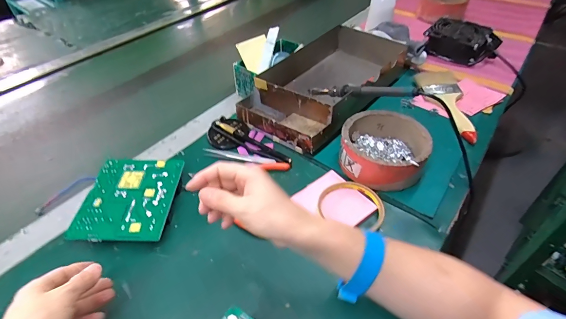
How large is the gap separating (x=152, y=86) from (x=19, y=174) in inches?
10.70

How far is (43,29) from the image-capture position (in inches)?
34.97

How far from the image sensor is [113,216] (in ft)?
1.32

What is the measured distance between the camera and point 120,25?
2.977 feet

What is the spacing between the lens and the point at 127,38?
0.84 meters

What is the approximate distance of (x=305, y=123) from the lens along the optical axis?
50.4 cm

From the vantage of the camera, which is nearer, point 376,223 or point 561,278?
point 376,223

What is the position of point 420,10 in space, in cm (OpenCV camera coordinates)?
(35.8, -38.7, 83.6)

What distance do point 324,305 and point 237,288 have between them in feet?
0.32

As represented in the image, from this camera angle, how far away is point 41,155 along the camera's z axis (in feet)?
1.73

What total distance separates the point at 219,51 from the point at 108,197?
433mm

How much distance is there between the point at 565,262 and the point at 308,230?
1.991 feet

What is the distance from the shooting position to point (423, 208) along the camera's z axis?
0.42 m

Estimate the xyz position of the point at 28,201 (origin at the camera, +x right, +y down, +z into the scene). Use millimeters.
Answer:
(-363, 59, 456)

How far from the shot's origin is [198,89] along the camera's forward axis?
2.124 ft

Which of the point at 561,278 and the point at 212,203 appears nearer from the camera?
the point at 212,203

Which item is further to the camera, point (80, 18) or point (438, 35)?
point (80, 18)

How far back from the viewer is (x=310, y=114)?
1.667 ft

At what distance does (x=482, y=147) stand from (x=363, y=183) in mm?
226

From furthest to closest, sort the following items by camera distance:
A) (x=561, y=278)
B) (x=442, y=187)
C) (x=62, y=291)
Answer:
1. (x=561, y=278)
2. (x=442, y=187)
3. (x=62, y=291)

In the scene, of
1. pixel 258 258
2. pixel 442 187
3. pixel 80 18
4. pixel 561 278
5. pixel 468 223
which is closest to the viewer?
pixel 258 258

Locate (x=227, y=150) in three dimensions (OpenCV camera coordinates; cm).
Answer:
(-8.8, -1.4, 50.9)

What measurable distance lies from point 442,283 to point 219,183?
221 mm
